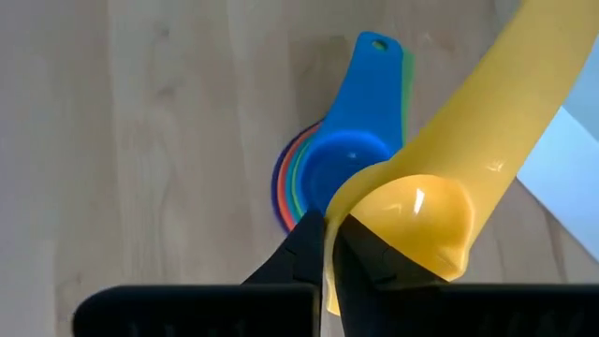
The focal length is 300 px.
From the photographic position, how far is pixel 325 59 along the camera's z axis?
0.252 meters

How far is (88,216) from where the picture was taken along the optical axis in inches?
8.74

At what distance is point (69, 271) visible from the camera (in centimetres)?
21.6

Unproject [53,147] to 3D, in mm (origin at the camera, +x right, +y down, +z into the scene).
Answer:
(-188, -18, 227)

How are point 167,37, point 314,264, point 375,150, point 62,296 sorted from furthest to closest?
point 167,37 → point 62,296 → point 375,150 → point 314,264

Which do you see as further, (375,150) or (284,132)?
(284,132)

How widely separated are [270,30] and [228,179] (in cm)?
12.9

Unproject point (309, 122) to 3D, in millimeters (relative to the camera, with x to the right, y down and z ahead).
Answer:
(6, -40, 243)

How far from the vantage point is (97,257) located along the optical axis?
0.218 metres

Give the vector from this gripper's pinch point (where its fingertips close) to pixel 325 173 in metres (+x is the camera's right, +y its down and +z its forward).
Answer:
(0.004, -0.018, 0.070)

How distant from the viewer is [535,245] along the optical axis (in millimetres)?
241

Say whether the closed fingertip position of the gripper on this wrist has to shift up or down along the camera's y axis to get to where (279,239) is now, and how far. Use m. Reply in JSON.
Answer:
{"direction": "down", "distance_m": 0.032}

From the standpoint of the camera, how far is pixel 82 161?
0.227 meters

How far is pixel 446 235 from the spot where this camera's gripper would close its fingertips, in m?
0.044

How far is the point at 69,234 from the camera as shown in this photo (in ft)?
0.719

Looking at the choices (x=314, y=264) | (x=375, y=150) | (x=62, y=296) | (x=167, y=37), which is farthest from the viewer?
(x=167, y=37)

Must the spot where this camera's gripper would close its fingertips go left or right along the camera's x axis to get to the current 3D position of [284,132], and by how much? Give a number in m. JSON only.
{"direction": "left", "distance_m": 0.024}

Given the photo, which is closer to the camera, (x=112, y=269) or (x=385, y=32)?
(x=112, y=269)

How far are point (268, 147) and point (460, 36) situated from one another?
0.195 metres

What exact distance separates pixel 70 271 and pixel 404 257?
24.6cm

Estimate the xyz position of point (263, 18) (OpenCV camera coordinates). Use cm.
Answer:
(-3.2, -12.9, 25.3)

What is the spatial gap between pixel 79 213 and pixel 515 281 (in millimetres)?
337

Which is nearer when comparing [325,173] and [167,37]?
[325,173]

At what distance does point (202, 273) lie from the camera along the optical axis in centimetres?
22.2

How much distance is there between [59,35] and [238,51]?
0.142m

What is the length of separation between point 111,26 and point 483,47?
31.4 centimetres

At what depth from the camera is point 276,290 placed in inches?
1.37
